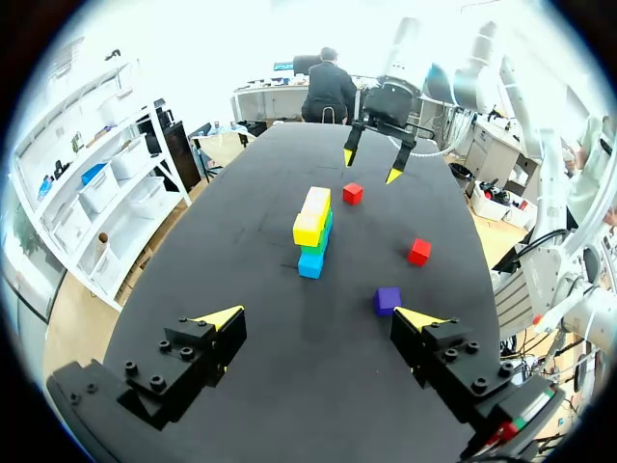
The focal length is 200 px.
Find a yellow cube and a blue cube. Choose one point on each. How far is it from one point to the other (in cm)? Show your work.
Yellow cube: at (307, 231), depth ≈ 24.8 cm
Blue cube: at (311, 262), depth ≈ 28.6 cm
Offset in the image plane ≈ 4.4 cm
Depth offset = 28.6 − 24.8 = 3.8 cm
Total distance = √(offset in the image plane² + depth offset²) = √(4.4² + 3.8²) = 5.8 cm
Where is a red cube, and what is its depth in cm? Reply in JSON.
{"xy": [418, 255], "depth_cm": 29.7}
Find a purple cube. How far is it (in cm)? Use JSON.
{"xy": [387, 296], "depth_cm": 25.0}
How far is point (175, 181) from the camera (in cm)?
139.1
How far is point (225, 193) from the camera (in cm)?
45.0
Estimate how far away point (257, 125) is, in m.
2.323
